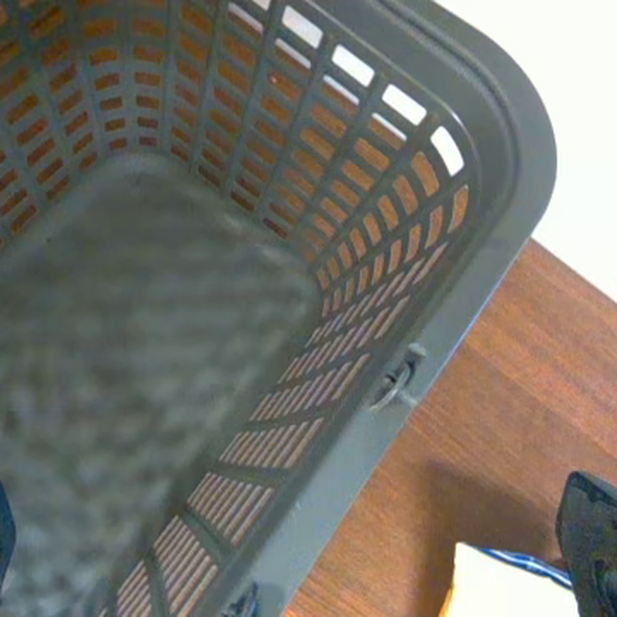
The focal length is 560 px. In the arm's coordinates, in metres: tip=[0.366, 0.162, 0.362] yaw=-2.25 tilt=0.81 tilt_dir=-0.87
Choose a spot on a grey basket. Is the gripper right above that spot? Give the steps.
Grey basket: at (460, 257)
Where the gripper would land: (199, 501)
Offset right in the image ≈ 0.096 m
Offset up in the image ≈ 0.102 m
Image right, in the arm's axes = (cos(yaw), sin(yaw)) = (cos(-2.25), sin(-2.25)) = (-0.628, -0.778)
Image up, in the arm's axes = (-sin(yaw), cos(yaw)) = (0.778, -0.628)
Move = offset right × image right + offset up × image up = 0.096 × (-0.628, -0.778) + 0.102 × (0.778, -0.628) = (0.019, -0.139) m
New position = tip + move = (0.366, 0.162) + (0.019, -0.139) = (0.385, 0.023) m
Length of the move = √(0.019² + (-0.139)²) = 0.140 m
Lined up (within 0.02 m)? 0.140 ≥ 0.02, so no
